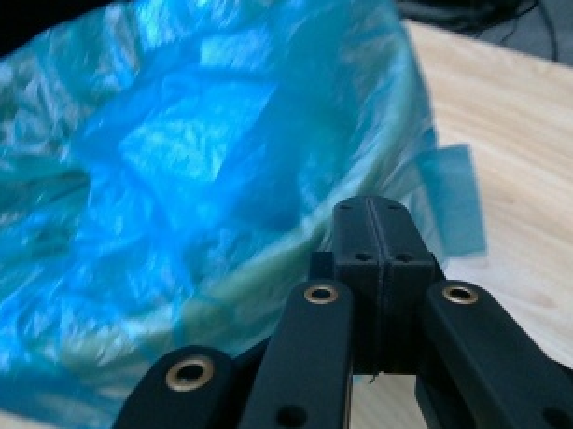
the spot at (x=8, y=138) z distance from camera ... 0.218 meters.
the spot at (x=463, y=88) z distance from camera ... 0.414 meters.
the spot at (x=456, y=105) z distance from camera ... 0.402 meters.
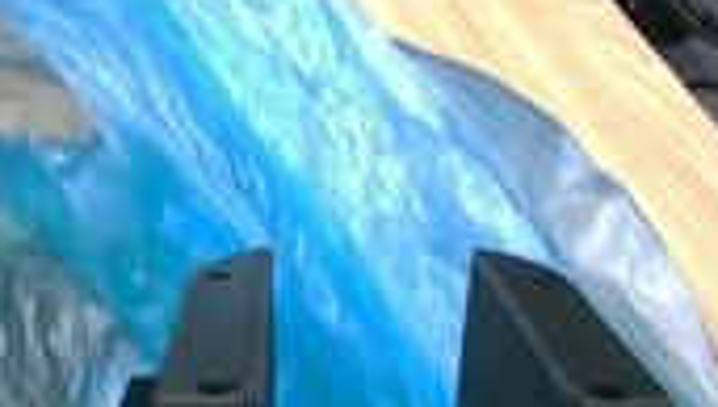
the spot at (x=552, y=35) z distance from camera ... 0.590 meters.
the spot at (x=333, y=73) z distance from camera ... 0.157 meters.
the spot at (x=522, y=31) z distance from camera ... 0.587 meters.
